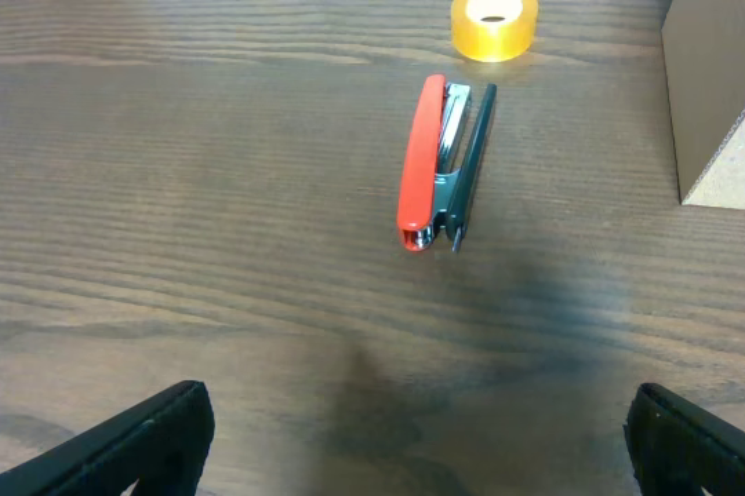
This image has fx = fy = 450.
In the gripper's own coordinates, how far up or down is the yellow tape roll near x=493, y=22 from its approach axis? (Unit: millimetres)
The up/down offset of the yellow tape roll near x=493, y=22 from the tool axis, in gripper coordinates, is 77 millimetres up.
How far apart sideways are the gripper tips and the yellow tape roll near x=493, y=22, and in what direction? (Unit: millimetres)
45 millimetres right to line up with the yellow tape roll near x=493, y=22.
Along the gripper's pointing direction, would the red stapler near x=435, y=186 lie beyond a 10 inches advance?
Nope
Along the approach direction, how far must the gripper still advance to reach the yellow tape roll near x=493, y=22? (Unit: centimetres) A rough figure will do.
Approximately 22 centimetres.
